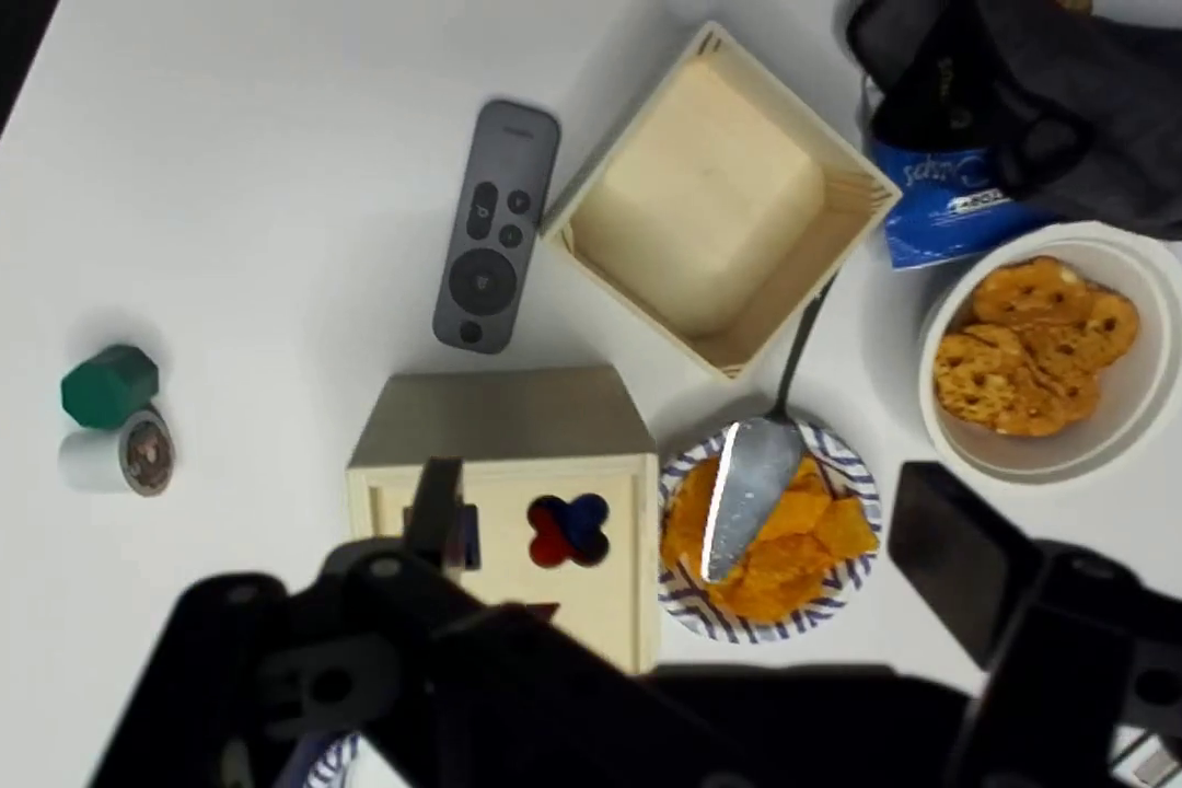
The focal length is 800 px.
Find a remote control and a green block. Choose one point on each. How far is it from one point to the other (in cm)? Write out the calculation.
Remote control: pixel (514, 129), depth ~ 44.1 cm
Green block: pixel (111, 384), depth ~ 44.0 cm
Gap across the image ~ 26.2 cm
Depth gap = 44.1 - 44.0 = 0.1 cm
Straight-line distance = sqrt(gap across the image**2 + depth gap**2) = sqrt(26.2**2 + 0.1**2) = 26.2 cm
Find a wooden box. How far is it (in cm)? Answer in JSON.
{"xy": [544, 430], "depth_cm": 39.0}
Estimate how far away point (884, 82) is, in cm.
43.6
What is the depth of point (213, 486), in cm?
50.6
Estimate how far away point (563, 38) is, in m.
0.433
